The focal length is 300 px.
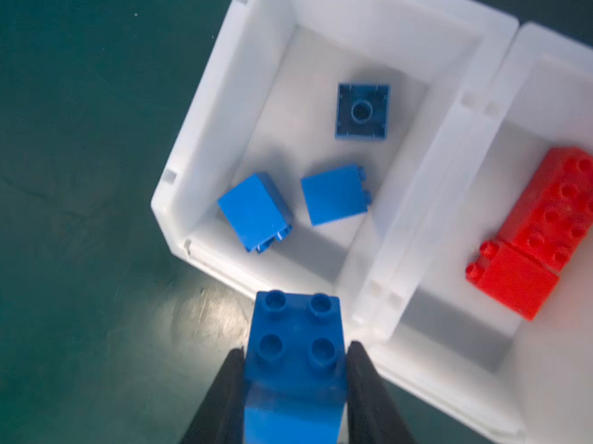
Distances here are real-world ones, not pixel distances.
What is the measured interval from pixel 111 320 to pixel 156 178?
0.12m

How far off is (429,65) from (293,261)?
0.484 ft

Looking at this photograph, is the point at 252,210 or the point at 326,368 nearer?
the point at 326,368

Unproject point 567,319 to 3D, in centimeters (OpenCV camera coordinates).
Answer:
(15.7, 5.2, 18.5)

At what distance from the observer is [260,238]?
19.2 cm

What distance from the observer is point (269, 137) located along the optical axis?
0.21 meters

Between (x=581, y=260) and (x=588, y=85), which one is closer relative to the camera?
(x=588, y=85)

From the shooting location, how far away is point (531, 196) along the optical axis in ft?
0.62

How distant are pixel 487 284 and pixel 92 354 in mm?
309

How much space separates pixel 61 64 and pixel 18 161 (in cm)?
8.6

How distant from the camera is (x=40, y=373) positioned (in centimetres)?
26.9

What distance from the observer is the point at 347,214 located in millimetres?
198

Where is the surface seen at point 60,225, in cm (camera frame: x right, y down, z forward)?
(-20.0, 0.2, 24.6)

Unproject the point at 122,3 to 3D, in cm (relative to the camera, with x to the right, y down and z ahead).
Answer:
(-13.5, -15.9, 21.4)

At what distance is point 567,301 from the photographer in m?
0.19

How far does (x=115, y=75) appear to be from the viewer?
0.22m

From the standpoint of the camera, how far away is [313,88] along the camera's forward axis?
0.20 m

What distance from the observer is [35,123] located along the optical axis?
23.6cm

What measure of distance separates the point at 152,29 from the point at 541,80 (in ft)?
0.82

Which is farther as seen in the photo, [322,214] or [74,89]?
[74,89]

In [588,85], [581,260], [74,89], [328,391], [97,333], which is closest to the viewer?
[328,391]

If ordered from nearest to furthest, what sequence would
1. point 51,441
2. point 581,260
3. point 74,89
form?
point 581,260 < point 74,89 < point 51,441

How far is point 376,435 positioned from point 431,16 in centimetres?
15.0
